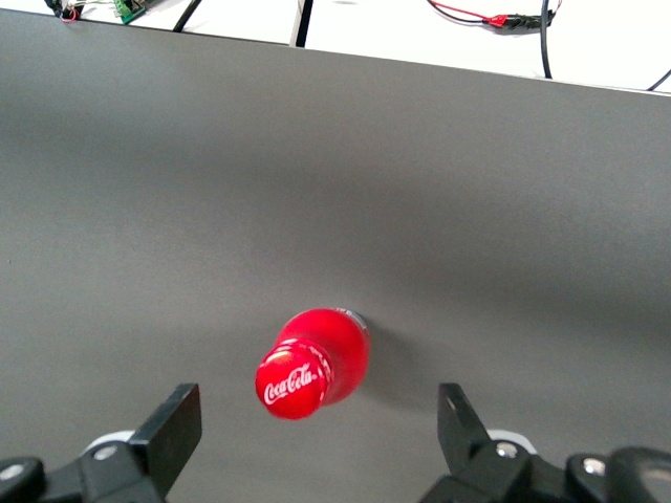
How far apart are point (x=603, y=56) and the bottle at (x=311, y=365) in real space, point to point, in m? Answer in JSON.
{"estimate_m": 0.375}

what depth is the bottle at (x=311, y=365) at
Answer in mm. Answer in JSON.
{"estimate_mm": 147}

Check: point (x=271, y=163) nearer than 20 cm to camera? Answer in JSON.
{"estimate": false}

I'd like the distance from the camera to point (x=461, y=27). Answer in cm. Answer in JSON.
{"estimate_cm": 36.1}

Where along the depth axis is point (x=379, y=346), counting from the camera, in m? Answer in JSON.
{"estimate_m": 0.320}

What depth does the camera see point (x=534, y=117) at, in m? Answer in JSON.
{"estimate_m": 0.337}

